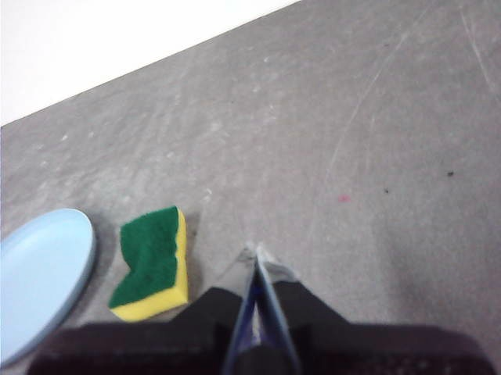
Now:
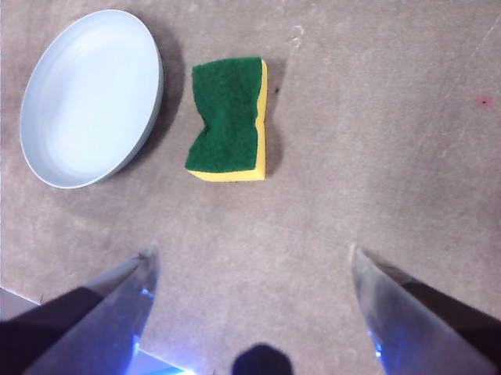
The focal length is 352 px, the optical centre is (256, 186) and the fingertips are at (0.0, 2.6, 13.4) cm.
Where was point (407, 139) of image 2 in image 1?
[299, 237]
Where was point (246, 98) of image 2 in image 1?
[166, 237]
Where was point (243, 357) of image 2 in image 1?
out of view
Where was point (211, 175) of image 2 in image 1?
[134, 307]
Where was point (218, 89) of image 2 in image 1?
[142, 235]
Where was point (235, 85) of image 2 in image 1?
[156, 228]
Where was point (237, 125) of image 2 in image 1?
[158, 257]
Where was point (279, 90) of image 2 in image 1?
[197, 232]
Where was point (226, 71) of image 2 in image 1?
[148, 221]
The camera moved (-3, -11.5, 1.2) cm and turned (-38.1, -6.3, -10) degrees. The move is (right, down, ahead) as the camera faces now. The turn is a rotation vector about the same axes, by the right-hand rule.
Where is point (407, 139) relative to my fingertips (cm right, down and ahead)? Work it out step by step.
In image 1: (299, 237)
Lens distortion: small
Corrected for the turn = (299, 237) rotated by (38.1, 6.3, 10) degrees = (361, -4)
Parallax in y = -4 - 139 = -143 px
Pixels from centre = -4 - 186 = -190 px
Depth = (focal length * move down - pixels from centre * move ahead) / parallax = (352 * (-11.5) - (-190) * 1.2) / (-143) = (-4048 - (-228)) / (-143) = -3820 / (-143) = 26.7 cm
Right of the camera = (x - centre x) * depth / focal length = (407 - 256) * 26.7 / 352 = 11.5 cm
Down from the camera = (y - centre y) * depth / focal length = (139 - 186) * 26.7 / 352 = -3.6 cm
Offset = (right, down, depth) - fingertips = (11.5, -3.6, 26.7) - (0.0, 2.6, 13.4) = (11.5, -6.2, 13.3) cm
If I closed now, would that point be between the fingertips? no
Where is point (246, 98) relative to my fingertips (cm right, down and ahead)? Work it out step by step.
In image 1: (166, 237)
Lens distortion: small
Corrected for the turn = (166, 237) rotated by (38.1, 6.3, 10) degrees = (212, -30)
Parallax in y = -30 - 98 = -128 px
Pixels from centre = -30 - 186 = -216 px
Depth = (focal length * move down - pixels from centre * move ahead) / parallax = (352 * (-11.5) - (-216) * 1.2) / (-128) = (-4048 - (-259.2)) / (-128) = -3788.8 / (-128) = 29.6 cm
Right of the camera = (x - centre x) * depth / focal length = (246 - 256) * 29.6 / 352 = -0.8 cm
Down from the camera = (y - centre y) * depth / focal length = (98 - 186) * 29.6 / 352 = -7.4 cm
Offset = (right, down, depth) - fingertips = (-0.8, -7.4, 29.6) - (0.0, 2.6, 13.4) = (-0.8, -10.0, 16.2) cm
If I closed now, would that point be between the fingertips? no
